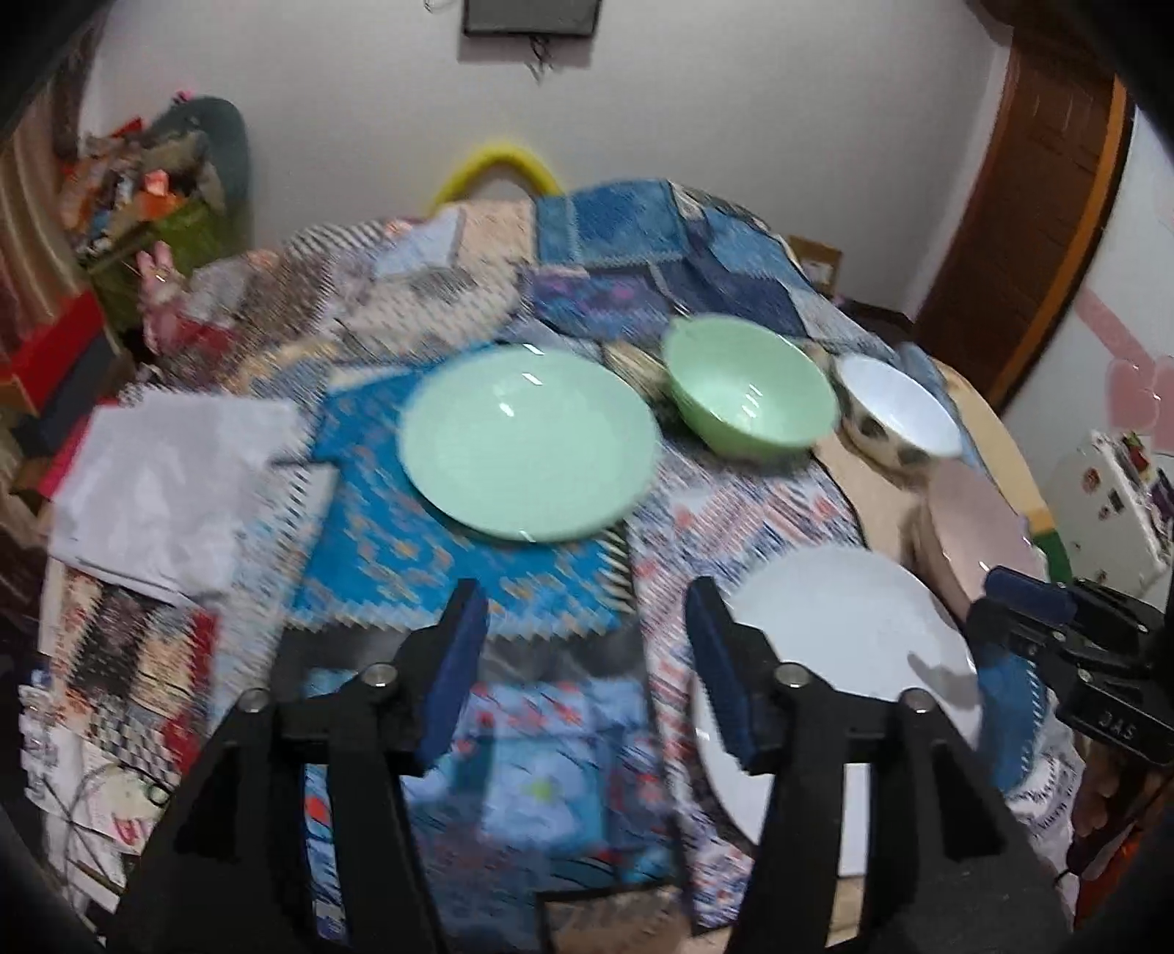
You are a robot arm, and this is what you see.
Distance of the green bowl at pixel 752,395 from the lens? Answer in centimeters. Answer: 37.5cm
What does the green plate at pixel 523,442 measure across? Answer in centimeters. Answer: 18.3cm
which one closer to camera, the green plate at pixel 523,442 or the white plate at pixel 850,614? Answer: the white plate
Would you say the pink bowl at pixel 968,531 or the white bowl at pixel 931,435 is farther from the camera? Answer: the white bowl
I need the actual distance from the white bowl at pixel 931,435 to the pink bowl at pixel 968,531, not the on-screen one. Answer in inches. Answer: 4.4in
